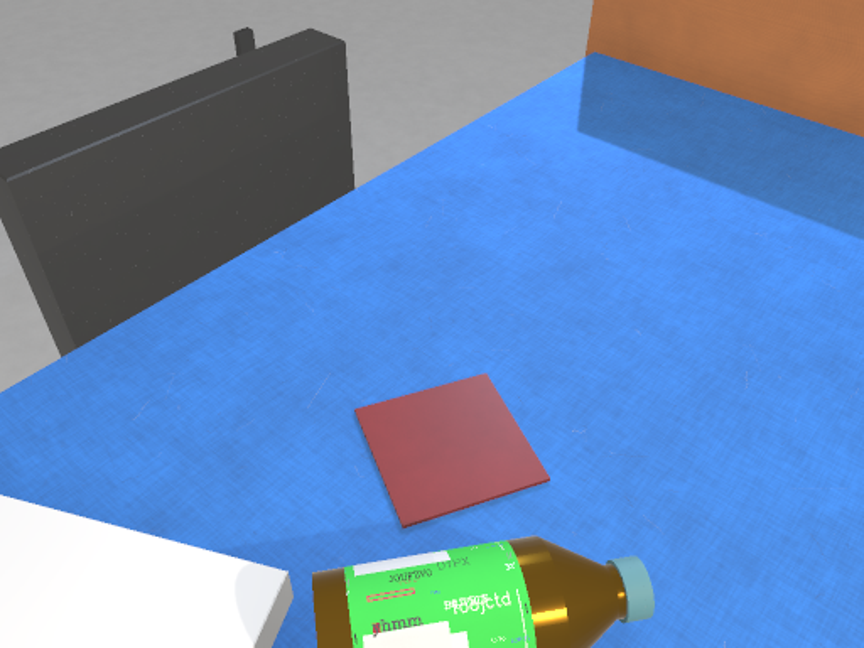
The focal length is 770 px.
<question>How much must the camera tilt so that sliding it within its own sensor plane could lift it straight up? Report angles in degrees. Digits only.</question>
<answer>42</answer>
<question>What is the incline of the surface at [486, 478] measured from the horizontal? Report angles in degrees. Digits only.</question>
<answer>0</answer>
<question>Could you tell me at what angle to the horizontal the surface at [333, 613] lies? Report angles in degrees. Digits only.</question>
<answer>5</answer>
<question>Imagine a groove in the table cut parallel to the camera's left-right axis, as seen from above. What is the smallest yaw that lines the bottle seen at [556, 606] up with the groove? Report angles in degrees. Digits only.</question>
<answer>11</answer>
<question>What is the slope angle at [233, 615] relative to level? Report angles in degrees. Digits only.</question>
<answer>0</answer>
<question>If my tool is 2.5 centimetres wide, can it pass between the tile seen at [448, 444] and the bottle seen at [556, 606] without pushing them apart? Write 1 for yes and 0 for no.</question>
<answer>1</answer>
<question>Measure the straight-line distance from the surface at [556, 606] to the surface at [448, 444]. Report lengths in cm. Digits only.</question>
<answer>15.6</answer>
